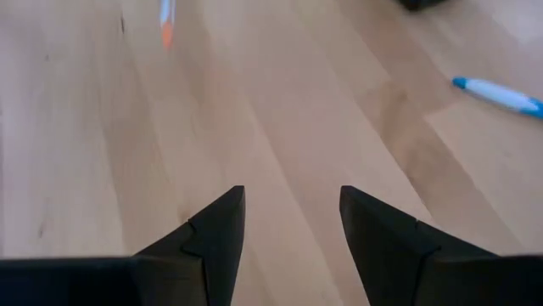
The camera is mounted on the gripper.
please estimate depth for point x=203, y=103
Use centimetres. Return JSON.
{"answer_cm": 26.8}
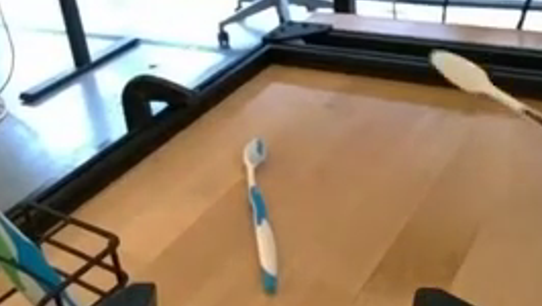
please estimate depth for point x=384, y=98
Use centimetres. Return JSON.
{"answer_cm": 65.5}
